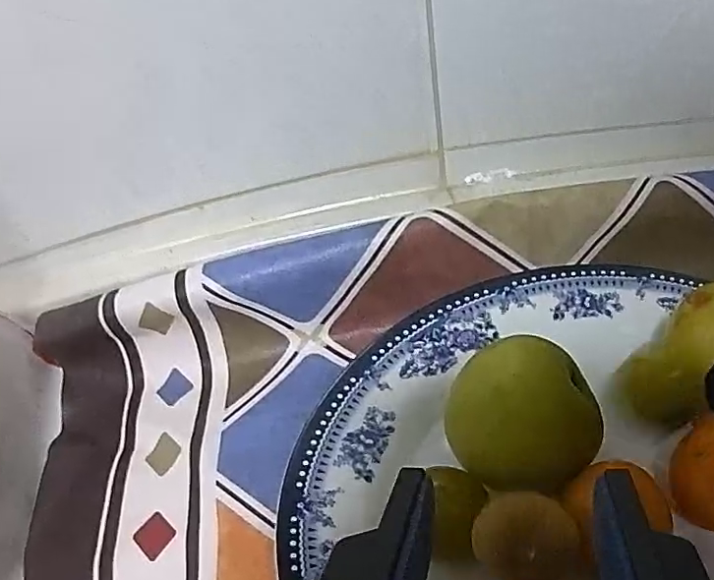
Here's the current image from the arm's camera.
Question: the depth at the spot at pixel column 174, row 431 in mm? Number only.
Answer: 238

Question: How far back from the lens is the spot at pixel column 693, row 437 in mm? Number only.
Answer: 149

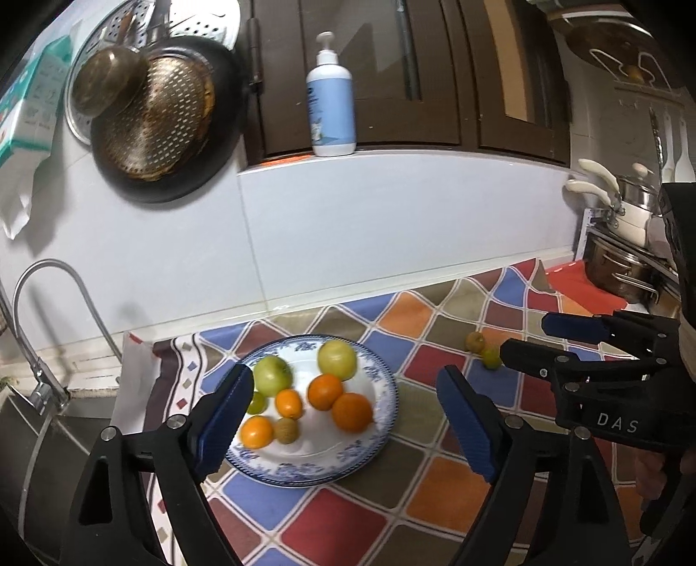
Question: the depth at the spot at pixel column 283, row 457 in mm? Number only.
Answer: 223

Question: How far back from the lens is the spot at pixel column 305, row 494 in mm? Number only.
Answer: 191

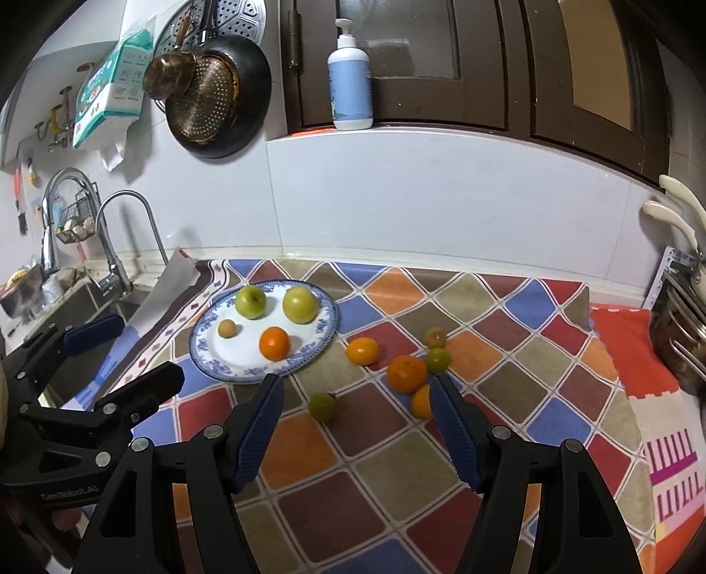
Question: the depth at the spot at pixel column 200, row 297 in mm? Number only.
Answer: 453

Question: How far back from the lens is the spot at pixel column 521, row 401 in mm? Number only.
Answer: 247

